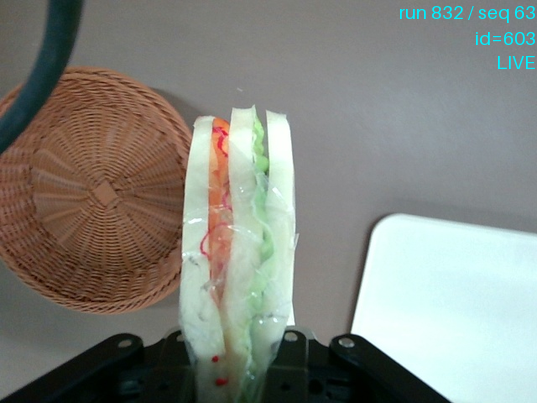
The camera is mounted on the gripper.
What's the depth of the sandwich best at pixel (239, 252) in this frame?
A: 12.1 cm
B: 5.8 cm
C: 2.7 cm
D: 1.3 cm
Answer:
A
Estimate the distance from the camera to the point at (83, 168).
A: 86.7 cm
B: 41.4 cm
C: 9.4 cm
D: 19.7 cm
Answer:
B
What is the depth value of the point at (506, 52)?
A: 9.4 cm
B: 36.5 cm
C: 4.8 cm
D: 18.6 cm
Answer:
B
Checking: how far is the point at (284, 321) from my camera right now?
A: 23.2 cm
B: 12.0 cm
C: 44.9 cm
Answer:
B
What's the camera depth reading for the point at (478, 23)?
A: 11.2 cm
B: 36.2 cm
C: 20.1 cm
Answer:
B
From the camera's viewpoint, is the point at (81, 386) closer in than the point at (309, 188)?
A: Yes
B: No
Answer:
A
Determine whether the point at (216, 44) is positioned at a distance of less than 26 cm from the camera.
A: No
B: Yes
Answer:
A
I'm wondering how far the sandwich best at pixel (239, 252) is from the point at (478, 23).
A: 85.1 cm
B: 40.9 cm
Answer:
B
